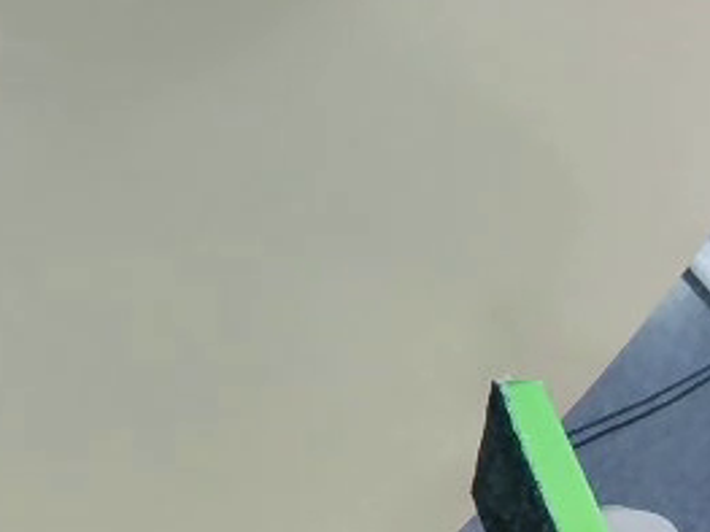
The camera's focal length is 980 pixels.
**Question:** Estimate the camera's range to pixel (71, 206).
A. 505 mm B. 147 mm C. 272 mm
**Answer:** A

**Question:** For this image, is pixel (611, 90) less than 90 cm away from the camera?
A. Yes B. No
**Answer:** A

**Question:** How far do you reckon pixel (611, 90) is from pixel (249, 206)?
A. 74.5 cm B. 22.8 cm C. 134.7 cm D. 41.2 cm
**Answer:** B

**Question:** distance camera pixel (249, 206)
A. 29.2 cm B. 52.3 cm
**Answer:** B

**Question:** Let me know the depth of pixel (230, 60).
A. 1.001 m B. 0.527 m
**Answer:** B

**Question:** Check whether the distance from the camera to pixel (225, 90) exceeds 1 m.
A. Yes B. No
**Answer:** B

